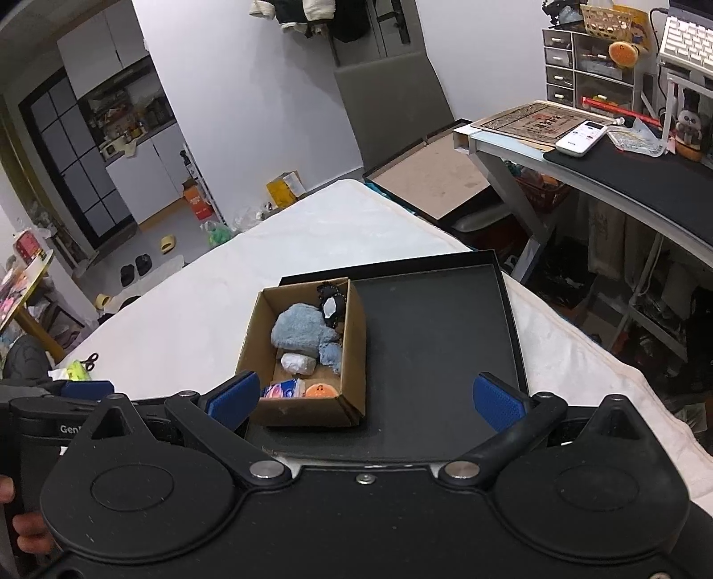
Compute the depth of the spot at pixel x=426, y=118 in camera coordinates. 96.8 centimetres
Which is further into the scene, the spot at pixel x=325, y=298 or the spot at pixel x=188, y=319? the spot at pixel x=188, y=319
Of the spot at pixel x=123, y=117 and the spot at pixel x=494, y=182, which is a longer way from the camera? the spot at pixel x=123, y=117
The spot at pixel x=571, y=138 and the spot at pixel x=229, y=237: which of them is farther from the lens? the spot at pixel x=229, y=237
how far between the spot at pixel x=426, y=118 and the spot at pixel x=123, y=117 276.4 centimetres
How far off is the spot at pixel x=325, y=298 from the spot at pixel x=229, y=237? 134.9 centimetres
